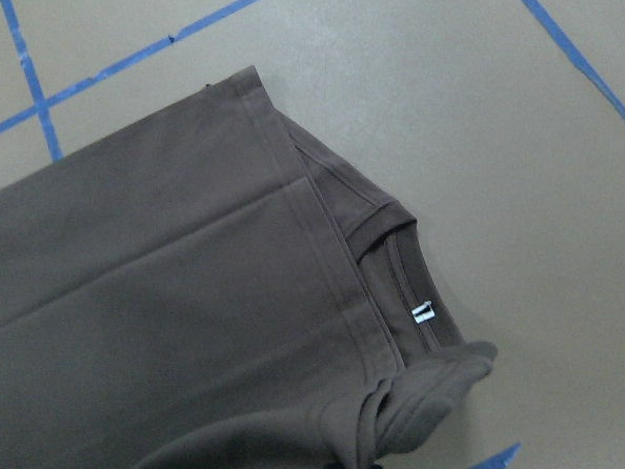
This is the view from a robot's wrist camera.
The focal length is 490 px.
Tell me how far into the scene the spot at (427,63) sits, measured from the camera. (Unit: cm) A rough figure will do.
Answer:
About 38 centimetres.
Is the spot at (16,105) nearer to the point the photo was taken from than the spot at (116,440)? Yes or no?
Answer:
No.
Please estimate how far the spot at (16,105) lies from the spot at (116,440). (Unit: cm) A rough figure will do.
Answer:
About 30 centimetres.
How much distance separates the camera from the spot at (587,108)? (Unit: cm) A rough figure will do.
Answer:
About 35 centimetres.
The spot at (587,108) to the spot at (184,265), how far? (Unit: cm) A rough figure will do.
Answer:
About 31 centimetres.
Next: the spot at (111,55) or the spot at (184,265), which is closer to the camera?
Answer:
The spot at (184,265).
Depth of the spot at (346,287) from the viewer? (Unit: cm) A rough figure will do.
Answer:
About 34 centimetres.
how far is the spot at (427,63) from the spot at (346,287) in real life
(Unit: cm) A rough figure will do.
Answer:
About 19 centimetres.
